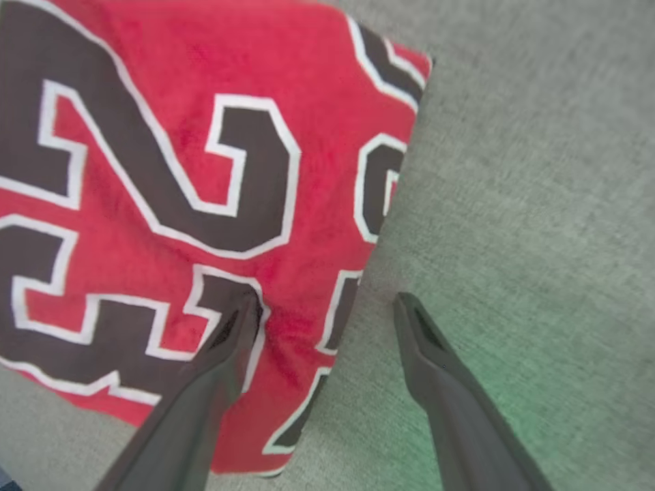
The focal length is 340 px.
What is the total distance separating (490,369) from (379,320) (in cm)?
3.4

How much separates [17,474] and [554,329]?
0.746ft

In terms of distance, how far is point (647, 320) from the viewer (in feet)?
0.30

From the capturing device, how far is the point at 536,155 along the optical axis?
0.09 meters

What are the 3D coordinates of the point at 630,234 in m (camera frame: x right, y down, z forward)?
(0.082, -0.003, 0.091)

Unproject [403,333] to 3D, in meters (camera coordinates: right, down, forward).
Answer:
(0.020, 0.023, 0.089)

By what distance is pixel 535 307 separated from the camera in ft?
0.31

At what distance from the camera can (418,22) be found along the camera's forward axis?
0.10 meters

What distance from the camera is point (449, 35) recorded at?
0.318ft

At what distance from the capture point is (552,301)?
9.4 cm

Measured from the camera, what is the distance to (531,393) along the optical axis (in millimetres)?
95

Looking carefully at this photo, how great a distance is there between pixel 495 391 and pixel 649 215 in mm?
63

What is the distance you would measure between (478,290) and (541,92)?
0.190 ft

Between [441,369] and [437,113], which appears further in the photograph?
[437,113]

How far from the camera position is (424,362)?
78 millimetres

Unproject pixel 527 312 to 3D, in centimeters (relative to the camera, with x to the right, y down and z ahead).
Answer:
(5.6, 1.9, 9.5)

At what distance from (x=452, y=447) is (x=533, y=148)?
0.259 ft

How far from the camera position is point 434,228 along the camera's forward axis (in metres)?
0.10

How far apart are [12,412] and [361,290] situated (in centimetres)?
16.4

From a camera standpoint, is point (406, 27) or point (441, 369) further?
point (406, 27)
